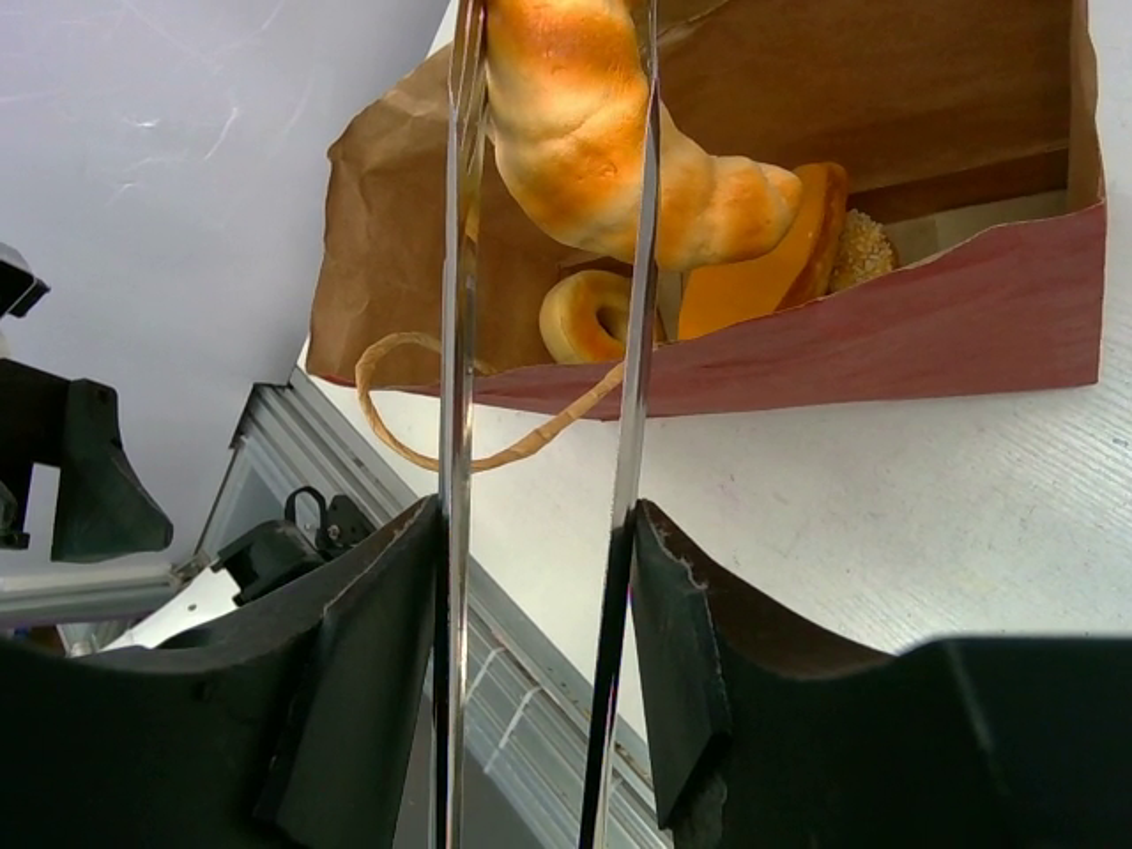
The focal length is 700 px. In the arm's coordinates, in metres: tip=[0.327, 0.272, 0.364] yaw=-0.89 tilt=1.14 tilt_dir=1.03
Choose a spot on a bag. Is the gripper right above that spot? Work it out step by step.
Bag: pixel (952, 107)
Spot straight below the gripper: (888, 525)
Gap right in the image ~ 0.063 m
Gap up in the image ~ 0.187 m
Image right, in the arm's axes = (cos(yaw), sin(yaw)) = (cos(-0.89), sin(-0.89)) = (0.629, -0.777)
Image up, in the arm's axes = (-sin(yaw), cos(yaw)) = (0.777, 0.629)
Move = gap right * image right + gap up * image up = 0.063 * (0.629, -0.777) + 0.187 * (0.777, 0.629) = (0.185, 0.069) m
New position = tip + move = (0.327, 0.272) + (0.185, 0.069) = (0.512, 0.341) m
Length of the move = sqrt(0.185**2 + 0.069**2) = 0.197 m
Lined up (within 0.02 m)? 0.197 >= 0.02, so no
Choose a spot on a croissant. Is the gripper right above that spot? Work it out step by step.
Croissant: pixel (568, 84)
Spot straight below the gripper: (888, 525)
Gap right in the image ~ 0.019 m, after correcting for the viewing angle (in raw pixels, the point is left of the landing spot)
Gap up in the image ~ 0.084 m
Image right, in the arm's axes = (cos(yaw), sin(yaw)) = (cos(-0.89), sin(-0.89)) = (0.629, -0.777)
Image up, in the arm's axes = (-sin(yaw), cos(yaw)) = (0.777, 0.629)
Move = gap right * image right + gap up * image up = 0.019 * (0.629, -0.777) + 0.084 * (0.777, 0.629) = (0.077, 0.038) m
New position = tip + move = (0.327, 0.272) + (0.077, 0.038) = (0.404, 0.310) m
Length of the move = sqrt(0.077**2 + 0.038**2) = 0.086 m
Lined up (within 0.02 m)? 0.086 >= 0.02, so no
